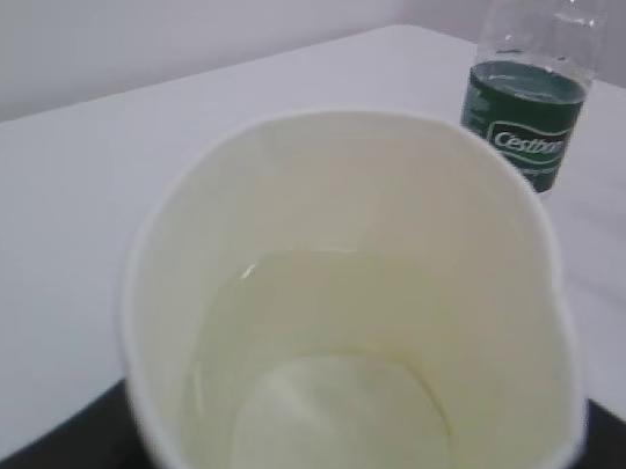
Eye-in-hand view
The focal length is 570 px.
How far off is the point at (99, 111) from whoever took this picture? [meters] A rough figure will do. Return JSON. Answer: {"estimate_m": 0.42}
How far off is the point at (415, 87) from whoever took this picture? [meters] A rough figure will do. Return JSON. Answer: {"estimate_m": 0.52}
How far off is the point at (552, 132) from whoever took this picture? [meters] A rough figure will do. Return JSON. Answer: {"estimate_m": 0.29}
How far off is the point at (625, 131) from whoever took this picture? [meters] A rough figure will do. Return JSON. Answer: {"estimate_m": 0.47}
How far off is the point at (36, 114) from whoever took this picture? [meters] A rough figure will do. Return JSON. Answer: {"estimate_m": 0.41}
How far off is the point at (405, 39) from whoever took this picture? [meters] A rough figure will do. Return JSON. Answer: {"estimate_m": 0.64}
